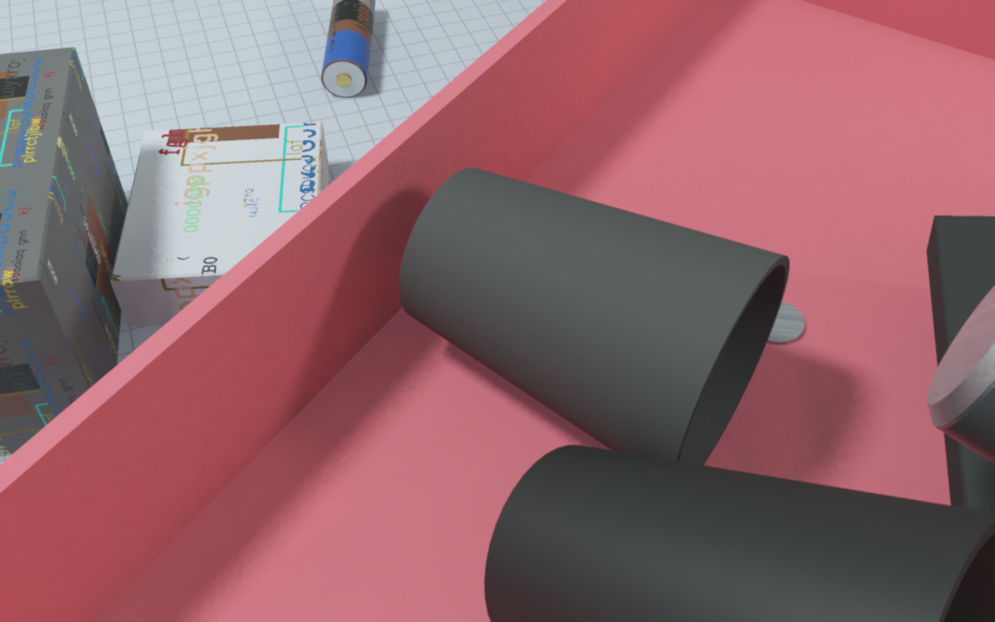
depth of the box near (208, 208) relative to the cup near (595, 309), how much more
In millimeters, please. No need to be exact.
95mm

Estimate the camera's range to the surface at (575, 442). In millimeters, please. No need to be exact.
347mm

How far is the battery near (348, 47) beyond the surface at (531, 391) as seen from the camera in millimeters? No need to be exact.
152mm

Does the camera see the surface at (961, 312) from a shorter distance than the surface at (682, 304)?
no

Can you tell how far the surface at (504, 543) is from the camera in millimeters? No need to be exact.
264mm

